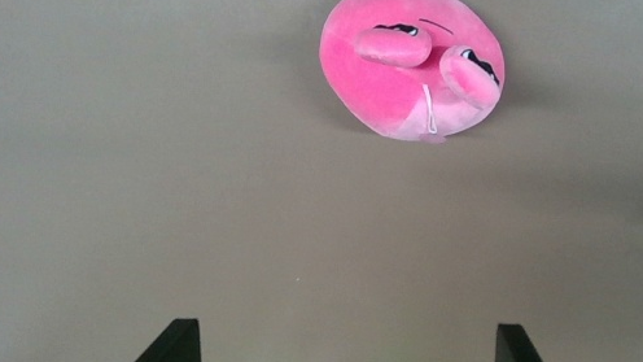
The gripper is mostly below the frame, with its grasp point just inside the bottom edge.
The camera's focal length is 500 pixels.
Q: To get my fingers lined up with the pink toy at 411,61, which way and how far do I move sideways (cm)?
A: From here, 3.5 cm to the right.
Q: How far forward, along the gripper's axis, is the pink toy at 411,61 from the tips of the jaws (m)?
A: 0.243 m or so.
